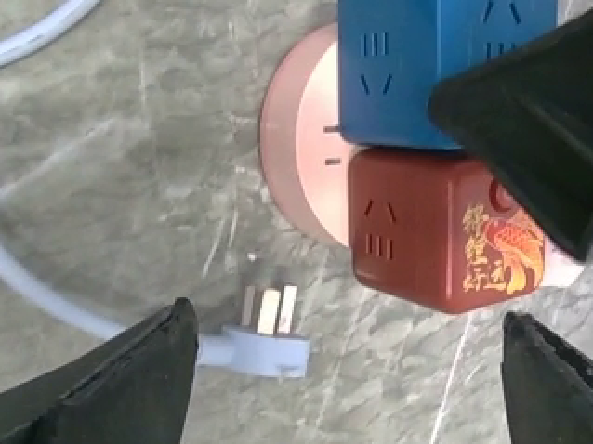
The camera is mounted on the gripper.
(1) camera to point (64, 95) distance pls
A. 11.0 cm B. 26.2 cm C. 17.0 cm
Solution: B. 26.2 cm
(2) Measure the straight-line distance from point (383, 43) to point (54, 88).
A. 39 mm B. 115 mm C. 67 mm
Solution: B. 115 mm
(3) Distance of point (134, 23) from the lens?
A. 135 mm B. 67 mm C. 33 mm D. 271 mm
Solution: D. 271 mm
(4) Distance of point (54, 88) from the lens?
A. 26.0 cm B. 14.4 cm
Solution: A. 26.0 cm
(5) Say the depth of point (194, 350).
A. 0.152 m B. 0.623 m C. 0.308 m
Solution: A. 0.152 m
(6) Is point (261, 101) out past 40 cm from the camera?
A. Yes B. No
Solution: B. No
